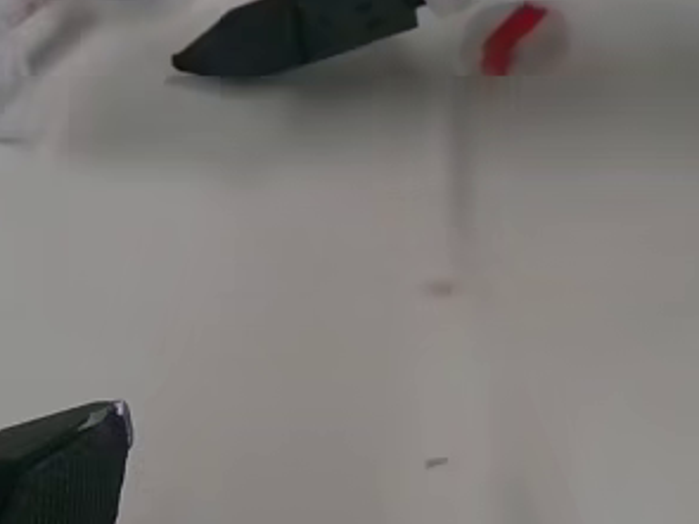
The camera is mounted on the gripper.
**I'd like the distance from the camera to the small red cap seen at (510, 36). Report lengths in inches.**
15 inches

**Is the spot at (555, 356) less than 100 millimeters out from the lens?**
no

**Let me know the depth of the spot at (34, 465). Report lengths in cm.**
8 centimeters

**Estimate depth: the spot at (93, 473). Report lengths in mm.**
92 millimeters

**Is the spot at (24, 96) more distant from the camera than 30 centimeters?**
yes

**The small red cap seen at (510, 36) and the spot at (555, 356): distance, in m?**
0.17 meters

